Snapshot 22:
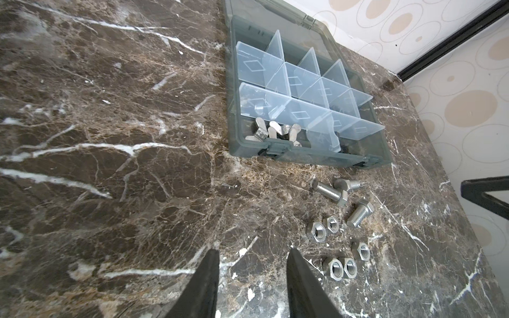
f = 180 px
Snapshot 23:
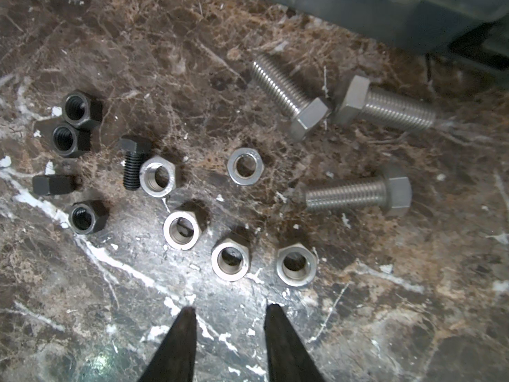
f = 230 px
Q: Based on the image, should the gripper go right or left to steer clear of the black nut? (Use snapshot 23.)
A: right
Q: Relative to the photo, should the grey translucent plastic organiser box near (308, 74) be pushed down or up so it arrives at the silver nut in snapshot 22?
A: down
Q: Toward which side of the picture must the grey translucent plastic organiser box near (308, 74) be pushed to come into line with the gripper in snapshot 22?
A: left
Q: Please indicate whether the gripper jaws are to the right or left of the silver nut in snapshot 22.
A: left
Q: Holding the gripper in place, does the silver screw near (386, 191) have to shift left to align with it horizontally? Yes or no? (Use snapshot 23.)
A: yes
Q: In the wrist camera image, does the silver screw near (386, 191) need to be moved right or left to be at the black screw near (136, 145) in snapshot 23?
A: left
